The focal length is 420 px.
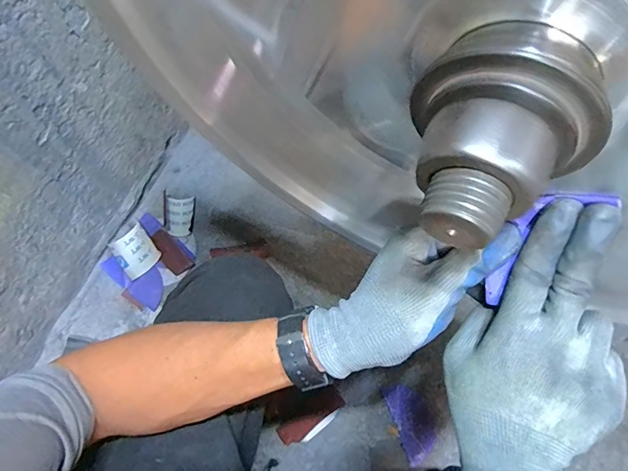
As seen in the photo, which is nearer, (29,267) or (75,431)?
(75,431)

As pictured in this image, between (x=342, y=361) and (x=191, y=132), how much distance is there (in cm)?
78.8

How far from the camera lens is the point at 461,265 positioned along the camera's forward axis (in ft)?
0.898

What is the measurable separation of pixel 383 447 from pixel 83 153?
2.402ft

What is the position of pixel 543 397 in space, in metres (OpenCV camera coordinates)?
(0.142, 0.101, 0.259)

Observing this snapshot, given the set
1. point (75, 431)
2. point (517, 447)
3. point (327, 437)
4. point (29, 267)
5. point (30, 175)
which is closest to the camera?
point (517, 447)

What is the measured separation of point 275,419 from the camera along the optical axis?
2.491ft

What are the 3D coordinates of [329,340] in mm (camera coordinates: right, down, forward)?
(11, 74, 295)

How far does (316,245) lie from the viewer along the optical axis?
879 millimetres

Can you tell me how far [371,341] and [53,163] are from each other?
58.7 centimetres

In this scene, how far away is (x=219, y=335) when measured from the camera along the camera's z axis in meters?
0.335

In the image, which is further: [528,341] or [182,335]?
[182,335]

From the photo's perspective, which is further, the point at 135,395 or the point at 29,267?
the point at 29,267

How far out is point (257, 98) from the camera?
0.391m

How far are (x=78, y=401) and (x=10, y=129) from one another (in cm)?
41.3

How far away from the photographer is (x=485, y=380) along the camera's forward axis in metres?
0.274

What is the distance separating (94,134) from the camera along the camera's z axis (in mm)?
691

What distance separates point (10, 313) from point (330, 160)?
59.7 cm

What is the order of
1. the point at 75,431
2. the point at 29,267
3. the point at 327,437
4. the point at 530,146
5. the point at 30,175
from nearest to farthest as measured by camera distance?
the point at 530,146 < the point at 75,431 < the point at 30,175 < the point at 29,267 < the point at 327,437

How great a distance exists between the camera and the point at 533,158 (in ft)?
0.584

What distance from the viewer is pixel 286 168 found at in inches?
17.02

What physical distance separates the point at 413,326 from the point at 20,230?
0.622 m

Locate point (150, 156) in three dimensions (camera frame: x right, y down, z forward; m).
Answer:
(-0.339, -0.163, 0.866)
